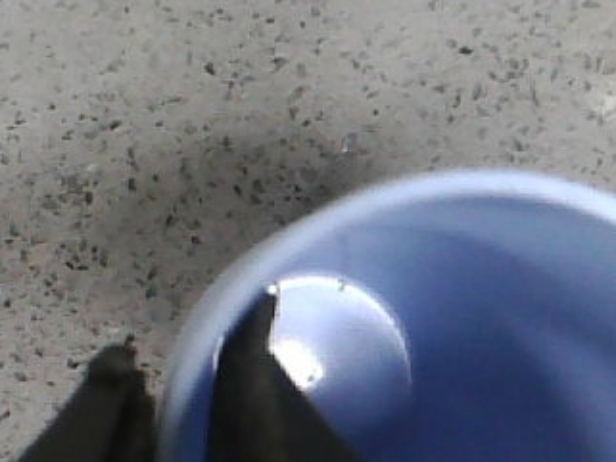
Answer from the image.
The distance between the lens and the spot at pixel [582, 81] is 9.2 in.
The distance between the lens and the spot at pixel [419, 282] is 7.2 in.
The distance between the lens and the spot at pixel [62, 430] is 3.8 in.
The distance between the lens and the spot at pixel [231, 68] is 8.7 in.
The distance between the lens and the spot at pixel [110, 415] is 3.9 in.
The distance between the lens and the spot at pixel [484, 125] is 9.0 in.
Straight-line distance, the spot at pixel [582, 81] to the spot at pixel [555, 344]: 3.8 in.
